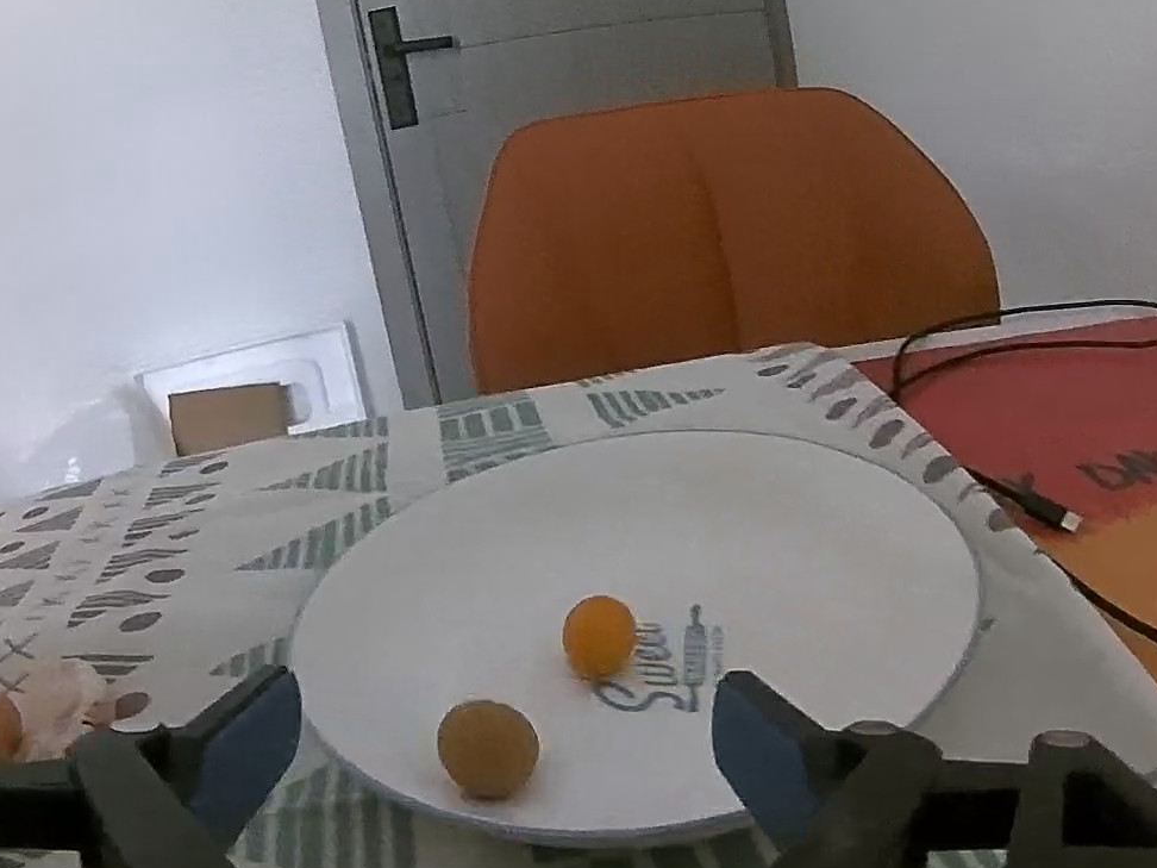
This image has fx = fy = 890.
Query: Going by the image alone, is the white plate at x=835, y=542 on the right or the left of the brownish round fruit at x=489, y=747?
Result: Right
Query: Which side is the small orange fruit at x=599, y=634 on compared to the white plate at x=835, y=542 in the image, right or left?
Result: Left
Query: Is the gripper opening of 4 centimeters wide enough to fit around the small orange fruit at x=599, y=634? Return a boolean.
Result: True
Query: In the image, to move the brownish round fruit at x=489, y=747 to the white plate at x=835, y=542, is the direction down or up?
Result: Up
